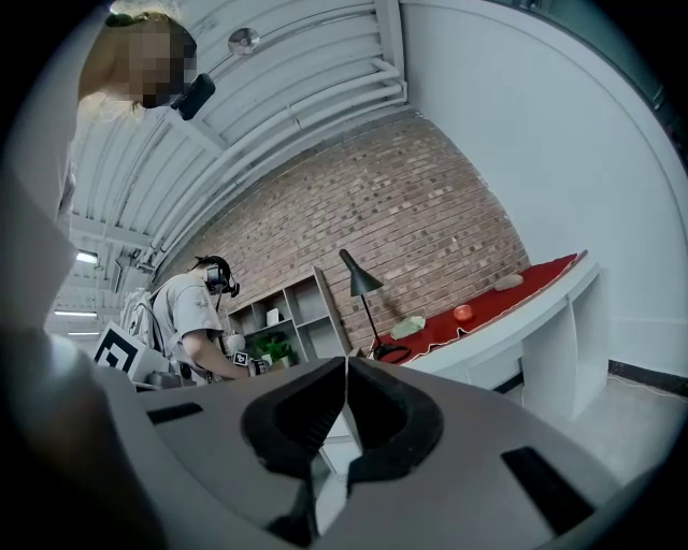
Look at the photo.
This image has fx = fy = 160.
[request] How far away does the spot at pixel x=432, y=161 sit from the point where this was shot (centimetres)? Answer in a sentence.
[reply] In this image, the depth of the spot at pixel x=432, y=161 is roughly 102.6 centimetres.
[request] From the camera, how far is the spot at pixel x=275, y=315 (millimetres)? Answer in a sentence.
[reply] The z-distance from the camera to the spot at pixel x=275, y=315 is 1125 millimetres.
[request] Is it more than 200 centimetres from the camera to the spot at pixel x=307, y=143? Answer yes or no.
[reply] no
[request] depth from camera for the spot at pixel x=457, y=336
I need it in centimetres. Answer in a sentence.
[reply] The z-distance from the camera to the spot at pixel x=457, y=336 is 46.8 centimetres.
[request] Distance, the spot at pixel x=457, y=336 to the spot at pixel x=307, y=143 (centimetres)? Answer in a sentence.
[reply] The spot at pixel x=307, y=143 lies at a distance from the spot at pixel x=457, y=336 of about 189.0 centimetres.
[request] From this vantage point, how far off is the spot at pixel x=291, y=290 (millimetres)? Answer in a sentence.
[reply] In this image, the depth of the spot at pixel x=291, y=290 is roughly 1123 millimetres.
